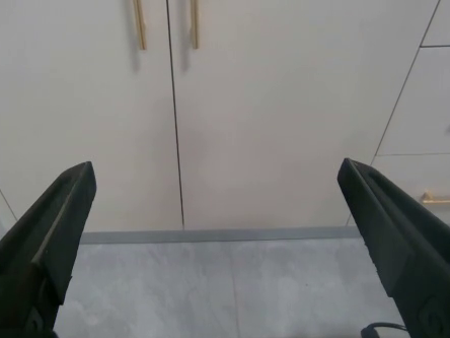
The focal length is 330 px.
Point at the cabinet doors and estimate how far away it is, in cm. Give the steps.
Position in the image: (278, 102)
Edge pixels: (177, 114), (389, 114)
Apparent span = 389 - 177 = 212 px
Physical span ≈ 40.9 cm
Distance = focal length · physical span / apparent span = 330 · 40.9 / 212 = 63.7 cm
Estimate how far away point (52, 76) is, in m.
0.554
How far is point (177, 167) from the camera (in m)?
0.707
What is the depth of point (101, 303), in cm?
82.8
